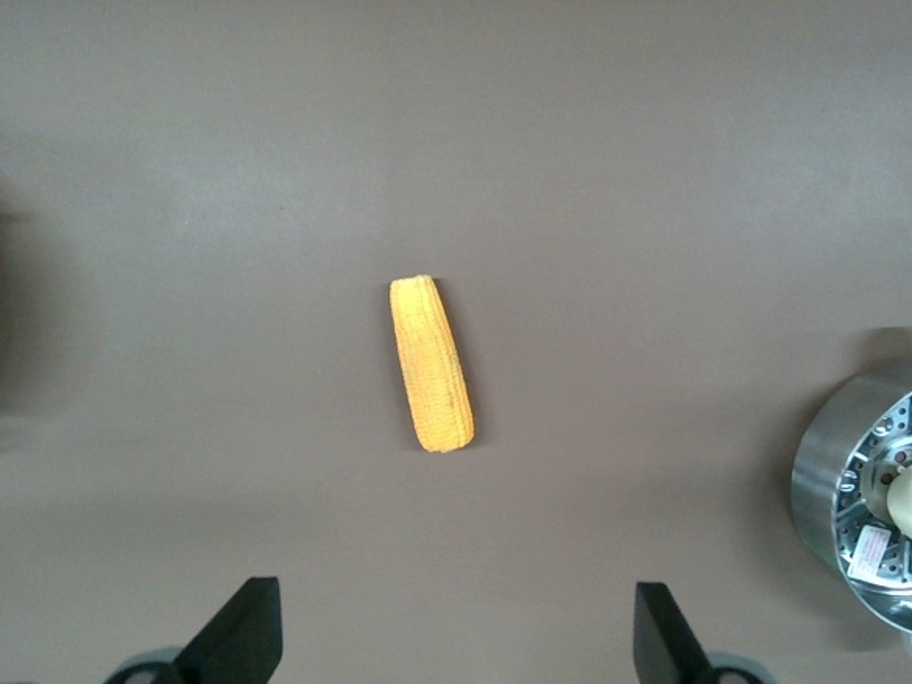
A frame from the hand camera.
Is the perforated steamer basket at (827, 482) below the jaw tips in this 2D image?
No.
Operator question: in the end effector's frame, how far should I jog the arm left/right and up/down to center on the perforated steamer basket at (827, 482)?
28.9 cm right, 7.0 cm down.
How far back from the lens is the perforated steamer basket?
About 50.9 cm.
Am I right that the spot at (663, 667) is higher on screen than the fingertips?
No.
